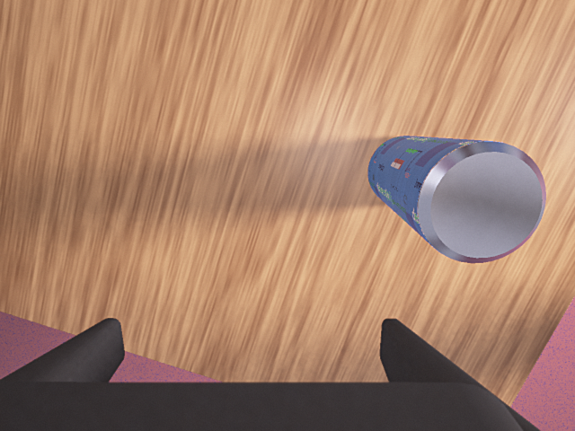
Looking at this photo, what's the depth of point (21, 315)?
325 mm.
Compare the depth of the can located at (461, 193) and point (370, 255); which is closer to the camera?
The can located at (461, 193).
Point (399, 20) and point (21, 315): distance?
398 mm.
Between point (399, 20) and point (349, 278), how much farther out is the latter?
47 mm.
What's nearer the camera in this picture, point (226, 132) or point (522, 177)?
Point (522, 177).
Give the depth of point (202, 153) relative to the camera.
284 mm.
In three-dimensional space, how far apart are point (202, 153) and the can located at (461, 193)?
197 mm.
